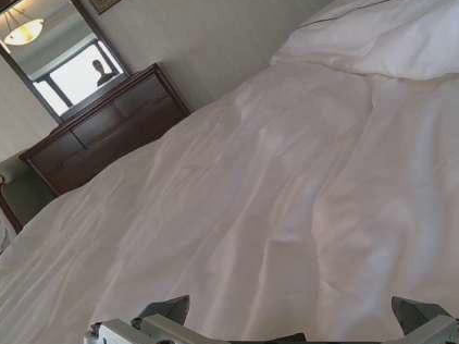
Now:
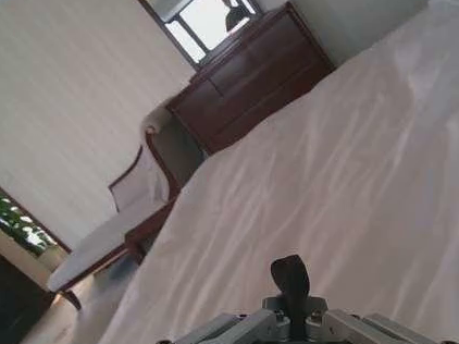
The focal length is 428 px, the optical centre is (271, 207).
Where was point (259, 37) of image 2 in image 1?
[125, 94]
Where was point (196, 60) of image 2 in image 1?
[59, 113]
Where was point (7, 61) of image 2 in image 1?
out of view
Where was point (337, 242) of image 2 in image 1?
[156, 226]
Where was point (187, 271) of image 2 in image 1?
[11, 288]
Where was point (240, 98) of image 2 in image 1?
[105, 152]
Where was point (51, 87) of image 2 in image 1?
out of view
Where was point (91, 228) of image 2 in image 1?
out of view
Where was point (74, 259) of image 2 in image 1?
out of view
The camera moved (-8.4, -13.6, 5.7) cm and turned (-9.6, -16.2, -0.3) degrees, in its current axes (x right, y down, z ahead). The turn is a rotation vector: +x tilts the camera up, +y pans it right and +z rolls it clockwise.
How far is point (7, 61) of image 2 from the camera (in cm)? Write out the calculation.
Same point in image 1: out of view, so can't triangulate
Estimated depth ≈ 355.6 cm
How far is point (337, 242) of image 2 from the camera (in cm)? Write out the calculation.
Same point in image 1: (156, 226)
Lens distortion: small
Without the rotation = (156, 226) rotated by (9.6, 16.2, 0.3) degrees = (280, 154)
Shift in y = 154 - 242 = -88 px
Pixels from centre = 154 - 207 = -53 px
Depth = (focal length × move down - pixels from centre × move ahead) / shift = (428 × (-13.6) - (-53) × 5.7) / (-88) = (-5820.8 - (-302.1)) / (-88) = -5518.7 / (-88) = 62.7 cm
